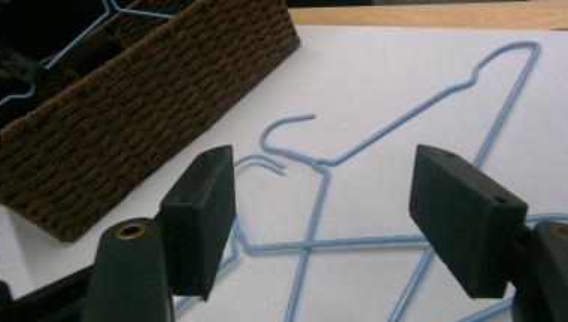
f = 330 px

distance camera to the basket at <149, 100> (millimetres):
340
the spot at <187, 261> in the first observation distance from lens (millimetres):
74
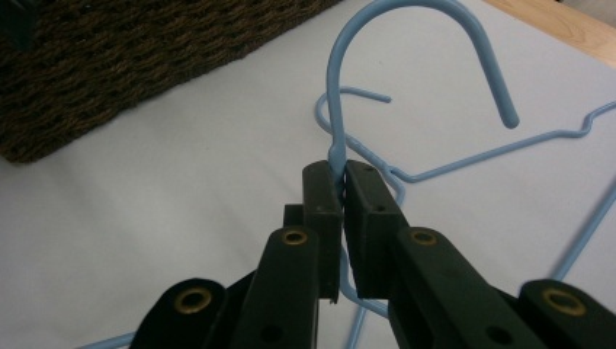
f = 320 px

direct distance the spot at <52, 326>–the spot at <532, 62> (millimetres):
404
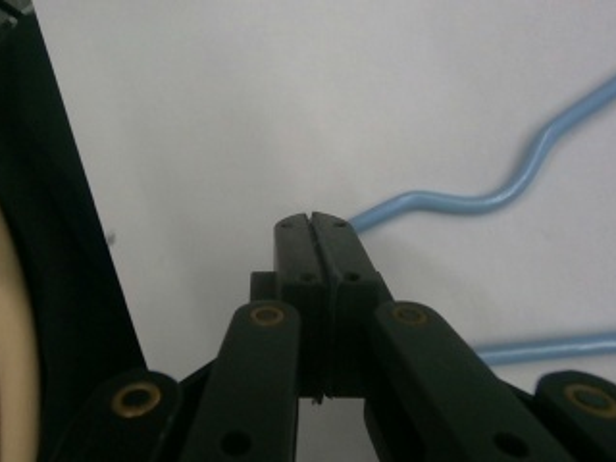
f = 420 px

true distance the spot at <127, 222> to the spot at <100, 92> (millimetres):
48
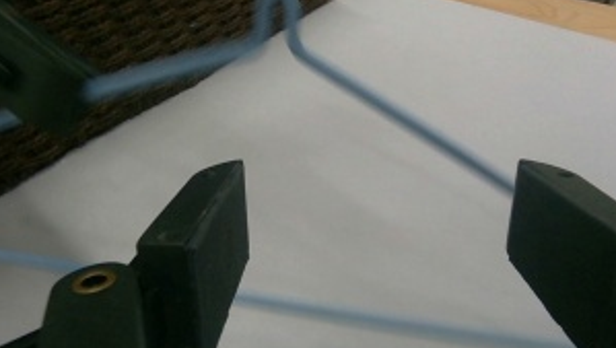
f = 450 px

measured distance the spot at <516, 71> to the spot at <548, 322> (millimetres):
206
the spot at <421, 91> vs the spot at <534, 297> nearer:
spot at <534, 297>
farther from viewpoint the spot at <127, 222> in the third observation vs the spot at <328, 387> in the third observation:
spot at <127, 222> in the third observation
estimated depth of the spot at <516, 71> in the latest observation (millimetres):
337
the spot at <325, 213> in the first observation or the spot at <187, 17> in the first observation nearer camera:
spot at <325, 213> in the first observation
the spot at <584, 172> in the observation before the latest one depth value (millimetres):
106
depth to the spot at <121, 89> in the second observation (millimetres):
232
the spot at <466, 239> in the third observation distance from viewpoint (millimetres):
108
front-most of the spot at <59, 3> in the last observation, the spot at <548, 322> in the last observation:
spot at <548, 322> in the last observation
